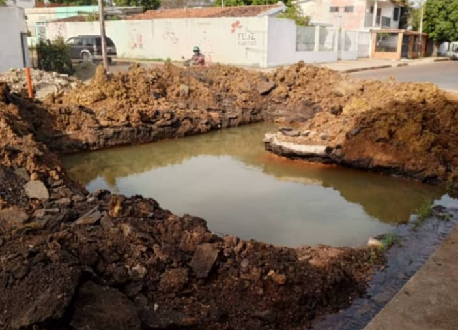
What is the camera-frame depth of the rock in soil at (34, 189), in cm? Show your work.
Opposite edges: (24, 190), (48, 190)
Actual span parallel to the image plane ≈ 31.2 cm
Span in pixels = 48 - 24 = 24 px
Focal length ≈ 470 px
Distance from the camera = focal length · actual span / span in pixels = 470 · 31.2 / 24 = 611.0 cm
